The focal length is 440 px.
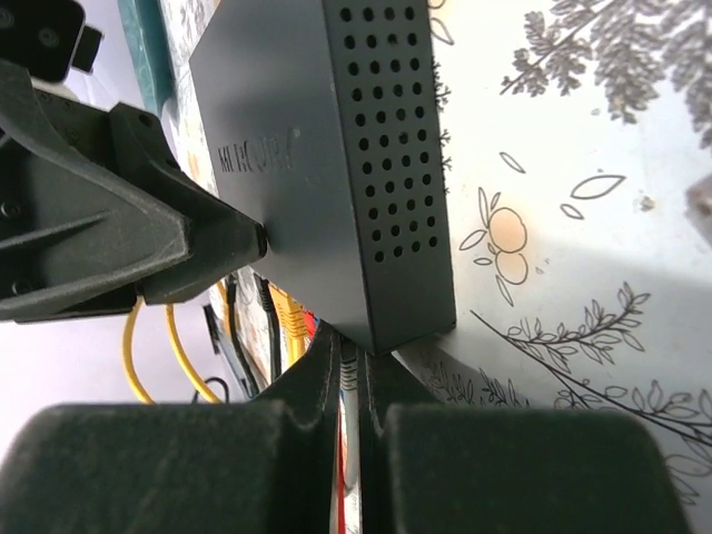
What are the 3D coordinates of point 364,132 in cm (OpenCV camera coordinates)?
(0.2, -3.1, 9.6)

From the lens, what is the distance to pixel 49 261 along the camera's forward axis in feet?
0.524

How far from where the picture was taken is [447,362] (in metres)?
0.122

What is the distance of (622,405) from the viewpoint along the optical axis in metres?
0.076

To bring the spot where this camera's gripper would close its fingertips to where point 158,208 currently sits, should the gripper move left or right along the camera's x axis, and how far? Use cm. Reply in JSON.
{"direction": "left", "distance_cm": 6.1}

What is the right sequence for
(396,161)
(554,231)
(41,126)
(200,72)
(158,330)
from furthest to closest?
(158,330)
(200,72)
(41,126)
(396,161)
(554,231)

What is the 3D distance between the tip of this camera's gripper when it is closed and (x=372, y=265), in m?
0.051

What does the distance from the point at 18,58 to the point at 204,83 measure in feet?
0.292

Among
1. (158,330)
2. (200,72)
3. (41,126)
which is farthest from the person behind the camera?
(158,330)

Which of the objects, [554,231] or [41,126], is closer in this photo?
[554,231]

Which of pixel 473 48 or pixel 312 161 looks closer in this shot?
pixel 473 48

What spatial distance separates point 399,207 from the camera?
0.103 m

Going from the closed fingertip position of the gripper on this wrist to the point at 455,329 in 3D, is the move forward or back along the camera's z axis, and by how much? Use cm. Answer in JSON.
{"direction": "back", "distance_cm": 3.4}

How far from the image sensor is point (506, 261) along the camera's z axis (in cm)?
9.2

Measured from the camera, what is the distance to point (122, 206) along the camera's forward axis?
0.470 ft

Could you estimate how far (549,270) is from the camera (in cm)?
8.3

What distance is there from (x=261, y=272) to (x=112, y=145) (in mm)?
102

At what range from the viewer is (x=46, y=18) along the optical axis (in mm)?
200

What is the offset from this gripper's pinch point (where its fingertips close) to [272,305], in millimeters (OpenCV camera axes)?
(-44, -1, 88)

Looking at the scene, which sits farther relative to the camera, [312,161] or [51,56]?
[51,56]

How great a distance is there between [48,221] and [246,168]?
75 millimetres

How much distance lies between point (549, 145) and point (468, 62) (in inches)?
1.00

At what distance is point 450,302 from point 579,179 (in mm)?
48

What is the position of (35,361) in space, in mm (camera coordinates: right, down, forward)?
(-462, 128, 621)

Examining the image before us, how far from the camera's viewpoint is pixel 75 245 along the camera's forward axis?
0.504 ft

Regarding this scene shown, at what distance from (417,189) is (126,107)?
0.584 feet

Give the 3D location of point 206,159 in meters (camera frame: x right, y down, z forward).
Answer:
(-0.132, -0.099, 0.384)
